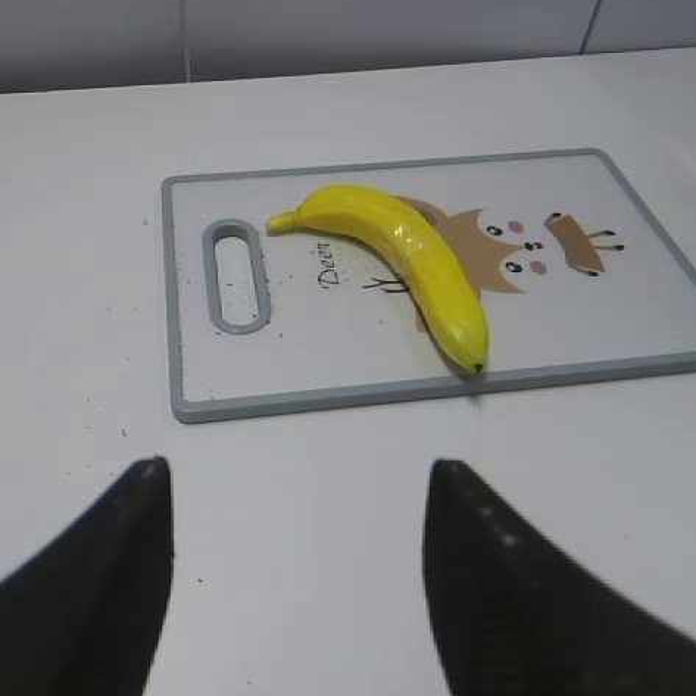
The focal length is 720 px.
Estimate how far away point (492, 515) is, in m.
0.097
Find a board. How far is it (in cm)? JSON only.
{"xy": [634, 306], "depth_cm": 48.4}
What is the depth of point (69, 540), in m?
0.090
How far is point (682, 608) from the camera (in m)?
0.356
